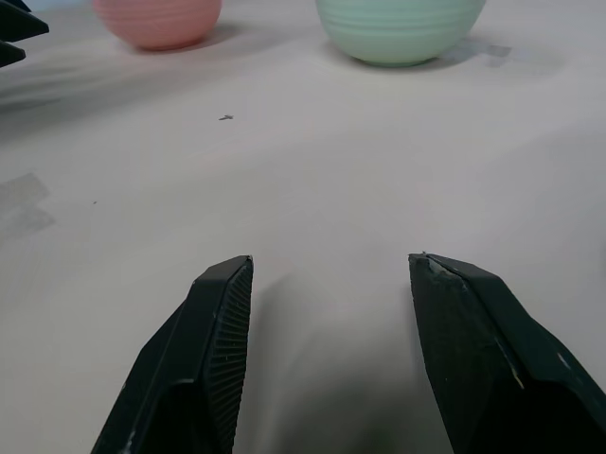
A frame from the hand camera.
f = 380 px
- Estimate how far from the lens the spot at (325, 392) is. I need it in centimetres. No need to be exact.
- The camera is 10 centimetres from the spot at (325, 392).
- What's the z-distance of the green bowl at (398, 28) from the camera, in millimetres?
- It's about 234 millimetres away.
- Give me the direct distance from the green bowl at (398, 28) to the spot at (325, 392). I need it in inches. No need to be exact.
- Close to 9 inches.
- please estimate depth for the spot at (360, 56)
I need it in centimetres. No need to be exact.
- 27 centimetres, roughly.
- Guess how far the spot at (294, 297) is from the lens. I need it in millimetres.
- Depth: 122 millimetres.
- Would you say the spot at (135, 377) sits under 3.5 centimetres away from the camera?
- nope
